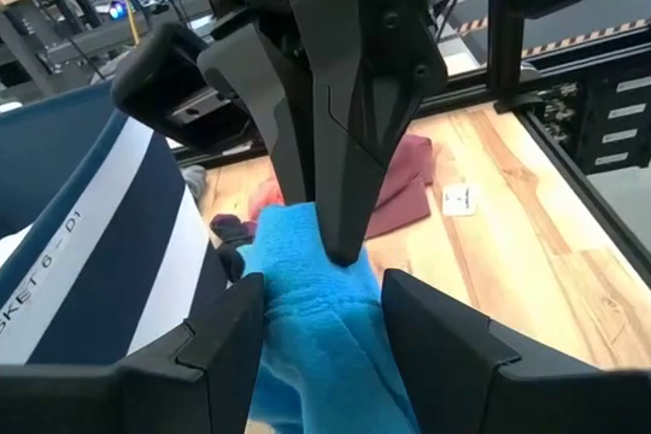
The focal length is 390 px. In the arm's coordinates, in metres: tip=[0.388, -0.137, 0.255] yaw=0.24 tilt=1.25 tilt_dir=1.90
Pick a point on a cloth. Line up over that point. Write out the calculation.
Cloth: pixel (329, 383)
Going straight down, the gripper lands at: (329, 288)
Gap right in the picture ≈ -0.003 m
Gap up in the picture ≈ -0.022 m
Picture right, in the arm's axes = (cos(yaw), sin(yaw)) = (cos(0.24), sin(0.24)) = (0.971, 0.238)
Picture up, in the arm's axes = (-sin(yaw), cos(yaw)) = (-0.238, 0.971)
Move = gap right × picture right + gap up × picture up = -0.003 × (0.971, 0.238) + (-0.022) × (-0.238, 0.971) = (0.002, -0.022) m
Target = tip + move = (0.388, -0.137) + (0.002, -0.022) = (0.390, -0.159) m
Distance to move = √(0.002² + (-0.022)²) = 0.022 m
Already lined up (within 0.02 m)? 0.022 ≥ 0.02, so no
